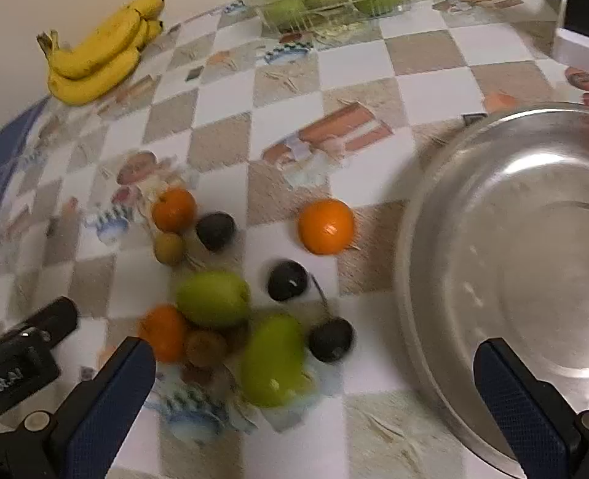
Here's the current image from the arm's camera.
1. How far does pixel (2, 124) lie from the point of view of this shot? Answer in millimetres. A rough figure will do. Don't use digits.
Six hundred twenty-seven millimetres.
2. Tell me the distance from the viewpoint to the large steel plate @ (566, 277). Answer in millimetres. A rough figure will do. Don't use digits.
One hundred eighty-five millimetres.
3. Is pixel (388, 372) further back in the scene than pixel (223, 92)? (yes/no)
No.
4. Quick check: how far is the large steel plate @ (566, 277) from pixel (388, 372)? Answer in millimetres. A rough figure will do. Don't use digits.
One hundred twenty-five millimetres.
